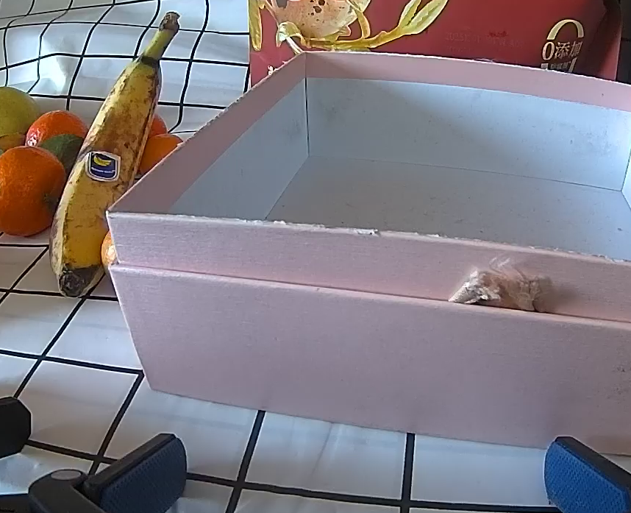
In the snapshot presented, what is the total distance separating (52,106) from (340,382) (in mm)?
362

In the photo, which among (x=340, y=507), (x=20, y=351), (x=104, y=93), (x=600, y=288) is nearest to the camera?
(x=600, y=288)

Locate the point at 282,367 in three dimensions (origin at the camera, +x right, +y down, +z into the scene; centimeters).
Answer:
(-0.9, 3.1, 15.1)

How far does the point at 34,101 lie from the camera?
1.285 feet

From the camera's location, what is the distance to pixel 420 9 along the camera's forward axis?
283 millimetres

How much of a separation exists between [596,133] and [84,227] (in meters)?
0.256

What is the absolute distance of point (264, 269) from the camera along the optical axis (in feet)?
0.448

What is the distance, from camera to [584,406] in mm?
132

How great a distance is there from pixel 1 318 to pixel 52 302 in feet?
0.085

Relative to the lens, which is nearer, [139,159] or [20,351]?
[20,351]

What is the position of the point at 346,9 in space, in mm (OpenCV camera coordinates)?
(15, -146, 302)

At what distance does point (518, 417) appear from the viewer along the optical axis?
5.51 inches

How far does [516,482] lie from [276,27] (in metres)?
0.314

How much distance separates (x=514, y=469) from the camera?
0.141 metres

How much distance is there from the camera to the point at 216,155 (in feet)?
0.664

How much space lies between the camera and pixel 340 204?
10.49 inches

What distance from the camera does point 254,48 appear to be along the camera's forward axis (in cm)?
37.7

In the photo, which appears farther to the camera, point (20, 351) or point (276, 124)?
point (276, 124)

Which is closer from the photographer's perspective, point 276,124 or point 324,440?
point 324,440

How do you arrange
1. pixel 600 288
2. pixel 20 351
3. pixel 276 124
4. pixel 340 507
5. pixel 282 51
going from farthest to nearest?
pixel 282 51, pixel 276 124, pixel 20 351, pixel 340 507, pixel 600 288

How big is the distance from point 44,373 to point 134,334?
5.5 cm

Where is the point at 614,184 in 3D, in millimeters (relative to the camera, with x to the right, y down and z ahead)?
(166, -44, 274)

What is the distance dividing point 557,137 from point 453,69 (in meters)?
0.066
